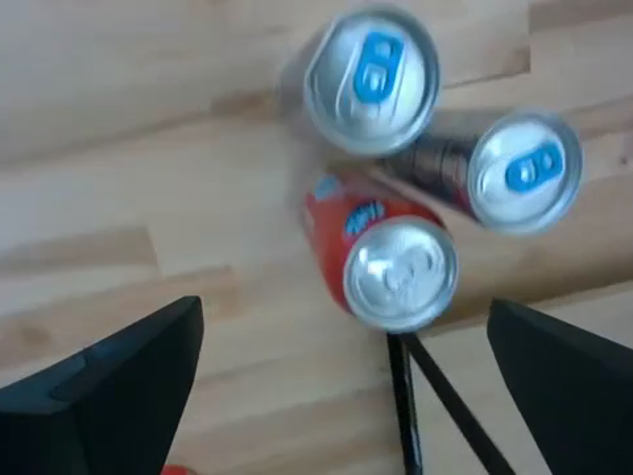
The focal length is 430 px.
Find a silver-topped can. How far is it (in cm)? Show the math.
Position in the image: (359, 85)
Edge pixels: (317, 135), (424, 27)
Apparent size = √((424 − 317)² + (135 − 27)²) = 152 px
Physical size ≈ 5.5 cm
Depth = focal length × physical size / apparent size = 430 × 5.5 / 152 = 15.6 cm
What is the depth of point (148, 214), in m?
0.295
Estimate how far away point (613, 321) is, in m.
0.313
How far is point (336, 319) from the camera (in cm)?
33.7
